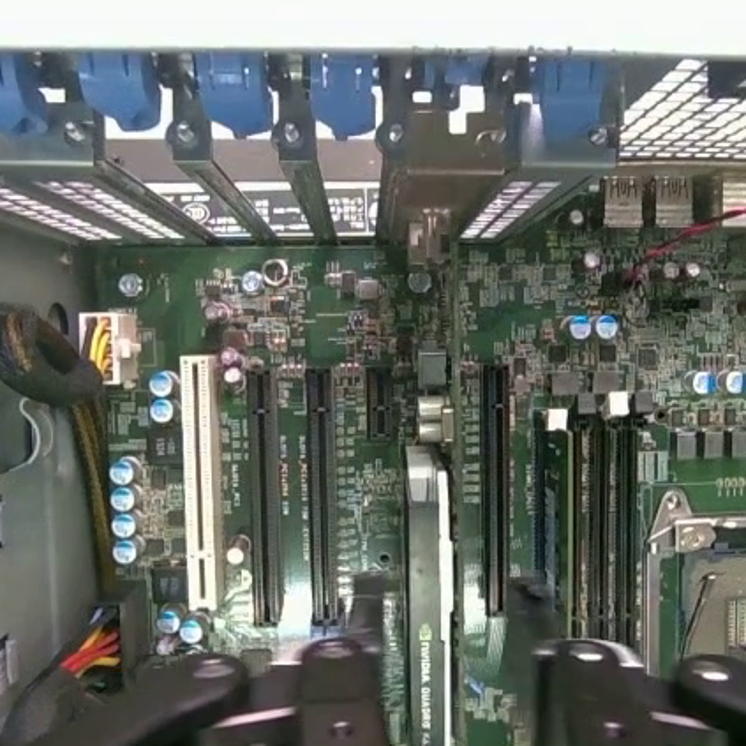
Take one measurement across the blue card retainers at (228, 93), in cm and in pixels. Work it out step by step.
Real span: about 1.1 cm
Edges: (202, 98), (266, 88)
Apparent span = sqrt((266 - 202)^2 + (98 - 88)^2) = 65 px
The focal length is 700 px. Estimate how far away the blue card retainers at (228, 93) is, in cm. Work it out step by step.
Distance from the camera = focal length * real span / apparent span = 700 * 1.1 / 65 = 11.8 cm
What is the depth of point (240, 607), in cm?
24.5
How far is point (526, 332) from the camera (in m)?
0.25
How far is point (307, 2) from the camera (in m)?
0.09
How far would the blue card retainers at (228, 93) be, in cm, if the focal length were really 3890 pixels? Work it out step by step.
Distance from the camera = focal length * real span / apparent span = 3890 * 1.1 / 65 = 65.8 cm
